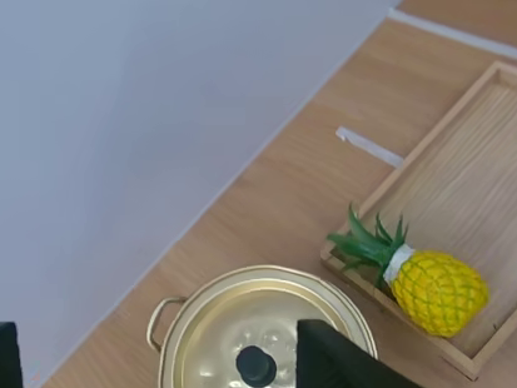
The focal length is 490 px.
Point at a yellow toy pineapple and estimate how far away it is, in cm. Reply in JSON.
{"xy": [438, 289], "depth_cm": 35.9}
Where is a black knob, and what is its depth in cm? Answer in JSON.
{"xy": [257, 367], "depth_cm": 35.2}
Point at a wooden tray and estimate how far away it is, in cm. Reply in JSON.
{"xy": [498, 188], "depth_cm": 43.2}
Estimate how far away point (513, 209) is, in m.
0.418
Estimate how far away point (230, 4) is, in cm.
42.2
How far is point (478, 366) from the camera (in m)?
0.363
